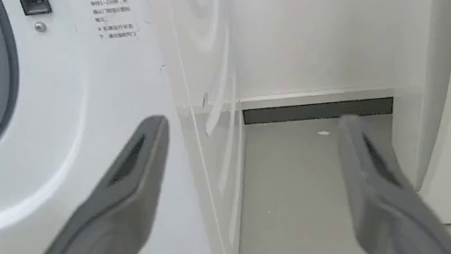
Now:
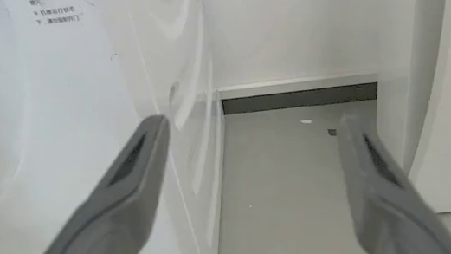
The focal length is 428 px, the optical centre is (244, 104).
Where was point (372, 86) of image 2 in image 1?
[388, 100]
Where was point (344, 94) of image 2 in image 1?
[361, 108]
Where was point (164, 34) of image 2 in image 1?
[198, 48]
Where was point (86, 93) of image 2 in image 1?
[136, 98]
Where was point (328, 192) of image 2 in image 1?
[344, 201]
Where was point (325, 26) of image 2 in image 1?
[343, 43]
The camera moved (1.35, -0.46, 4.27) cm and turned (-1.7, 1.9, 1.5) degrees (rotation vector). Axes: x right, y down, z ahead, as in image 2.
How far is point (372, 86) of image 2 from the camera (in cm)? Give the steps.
Match in image 1: (388, 100)
Lens distortion: small
With the camera's turn undone = (388, 100) rotated by (1.7, -1.9, -1.5) degrees = (372, 84)
Disparity in y = 84 - 86 = -2 px, too small to triangulate
Depth: about 90.9 cm
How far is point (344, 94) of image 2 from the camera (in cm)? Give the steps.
Match in image 1: (361, 108)
Lens distortion: small
With the camera's turn undone = (361, 108) rotated by (1.7, -1.9, -1.5) degrees = (346, 92)
Disparity in x = 346 - 344 = 2 px, too small to triangulate
Depth: about 92.8 cm
